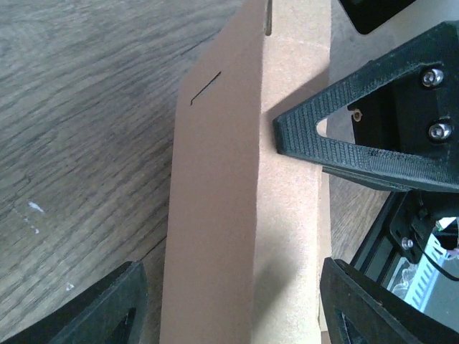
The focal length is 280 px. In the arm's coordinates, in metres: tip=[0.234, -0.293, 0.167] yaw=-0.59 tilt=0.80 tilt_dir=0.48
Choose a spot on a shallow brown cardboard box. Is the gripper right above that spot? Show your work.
Shallow brown cardboard box: pixel (249, 227)
Where the gripper would land: (151, 258)
Offset right in the image ≈ 0.009 m
Offset up in the image ≈ 0.017 m
Image right, in the arm's axes = (cos(yaw), sin(yaw)) = (cos(-0.59), sin(-0.59)) = (0.831, -0.556)
Image up, in the arm's axes = (-sin(yaw), cos(yaw)) = (0.556, 0.831)
Move = offset right · image right + offset up · image up = 0.009 · (0.831, -0.556) + 0.017 · (0.556, 0.831) = (0.017, 0.009) m
Goal = tip + move = (0.234, -0.293) + (0.017, 0.009) = (0.251, -0.284) m
Length of the move = √(0.017² + 0.009²) = 0.019 m
Lined up (within 0.02 m)? 0.019 < 0.02, so yes
